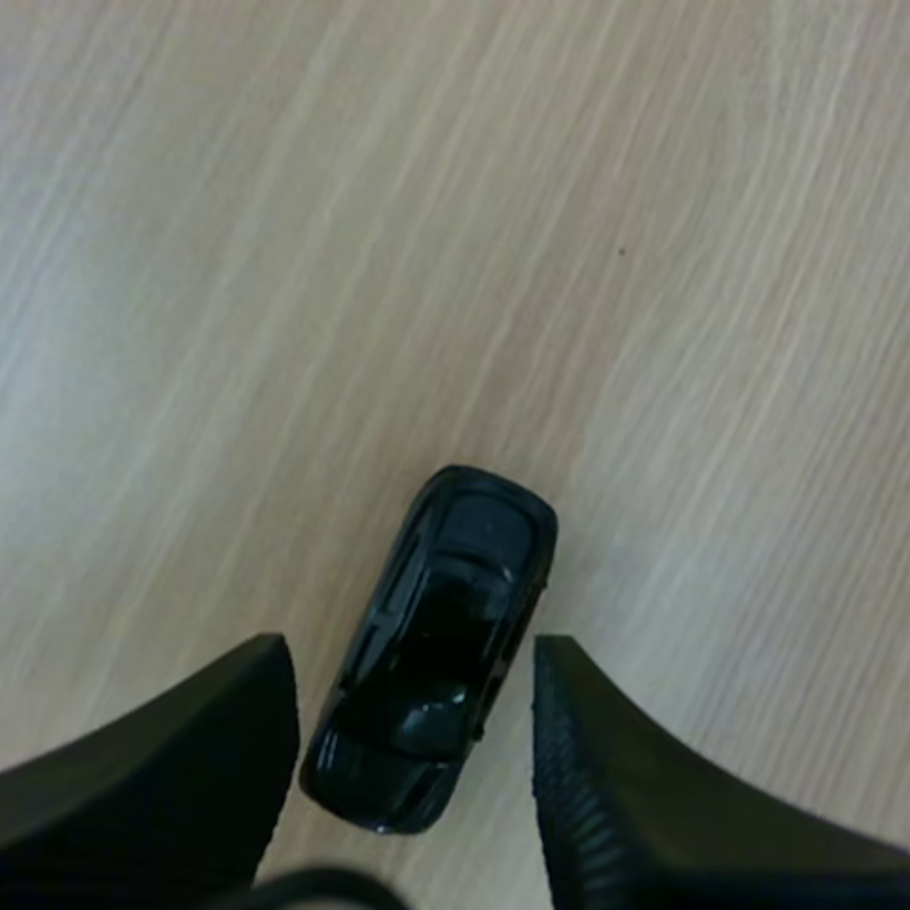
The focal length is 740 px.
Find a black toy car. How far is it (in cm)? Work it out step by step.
Position in the image: (438, 636)
Opposite edges: (357, 826), (505, 481)
Span in pixels = √((505 - 357)² + (826 - 481)²) = 375 px
Actual span ≈ 6.6 cm
Depth = focal length · actual span / span in pixels = 740 · 6.6 / 375 = 13.0 cm
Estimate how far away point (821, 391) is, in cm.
15.8
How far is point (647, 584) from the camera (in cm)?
15.3
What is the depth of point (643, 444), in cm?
15.2
